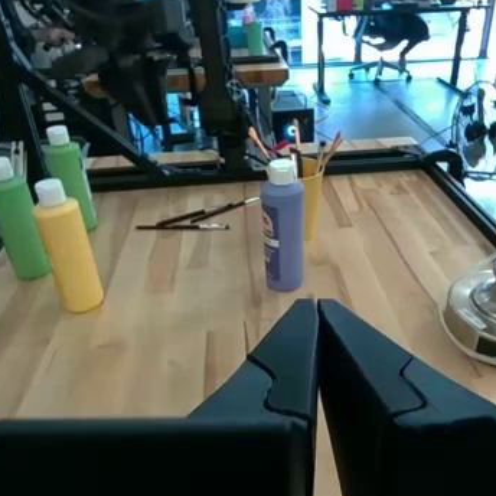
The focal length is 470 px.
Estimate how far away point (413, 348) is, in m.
0.500
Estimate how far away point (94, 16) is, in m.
0.478
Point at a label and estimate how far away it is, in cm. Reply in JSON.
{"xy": [271, 225], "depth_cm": 55.1}
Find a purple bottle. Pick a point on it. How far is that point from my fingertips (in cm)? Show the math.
Where the fingertips would meet: pixel (325, 325), depth ≈ 10.9 cm
Purple bottle: pixel (280, 191), depth ≈ 52.7 cm
Forward = object depth − fingertip depth = 52.7 − 10.9 = 41.8 cm
Right of the fingertips ≈ -1.0 cm
Down from the fingertips ≈ -8.0 cm
Distance = √(forward² + right² + down²) = √(41.8² + (-1.0)² + (-8.0)²) = 42.6 cm
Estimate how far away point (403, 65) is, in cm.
437.7
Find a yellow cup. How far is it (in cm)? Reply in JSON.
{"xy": [313, 176], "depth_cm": 63.6}
